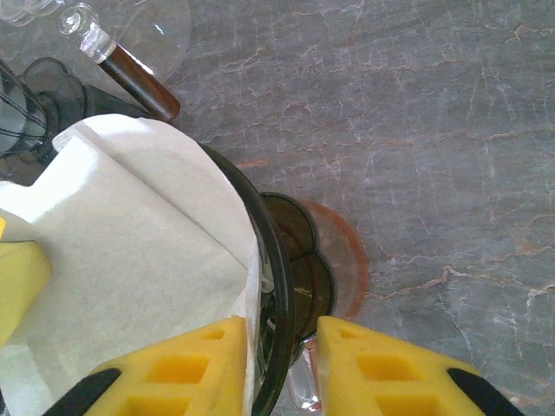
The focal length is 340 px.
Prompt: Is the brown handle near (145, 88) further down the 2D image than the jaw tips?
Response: No.

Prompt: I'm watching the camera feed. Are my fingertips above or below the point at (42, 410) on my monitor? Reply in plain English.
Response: In the photo, the fingertips are above the point at (42, 410).

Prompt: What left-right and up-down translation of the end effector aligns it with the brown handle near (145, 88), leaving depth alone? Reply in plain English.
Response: Translate 10.2 cm left and 4.1 cm up.

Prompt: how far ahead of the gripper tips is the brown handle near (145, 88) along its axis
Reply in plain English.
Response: Roughly 19.5 cm.

